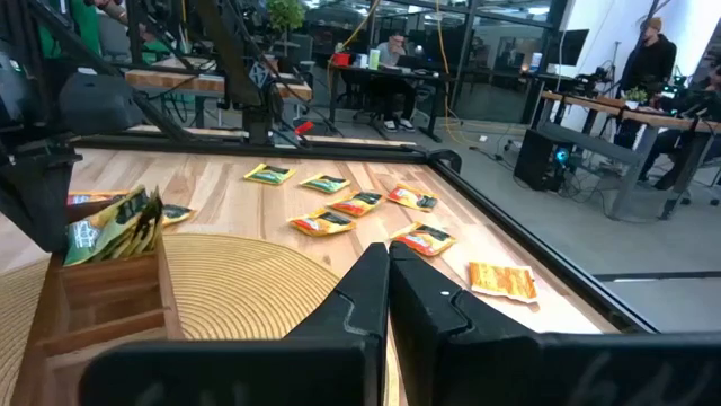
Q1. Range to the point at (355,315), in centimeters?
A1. It's about 6.4 centimeters away.

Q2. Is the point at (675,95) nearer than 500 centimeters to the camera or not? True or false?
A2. True

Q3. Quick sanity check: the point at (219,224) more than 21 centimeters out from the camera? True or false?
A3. True

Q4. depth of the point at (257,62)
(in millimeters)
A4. The point at (257,62) sits about 627 millimeters away.

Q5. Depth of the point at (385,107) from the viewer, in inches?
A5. That's 165.2 inches.

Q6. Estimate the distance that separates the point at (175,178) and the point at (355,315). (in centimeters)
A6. Approximately 59.0 centimeters.

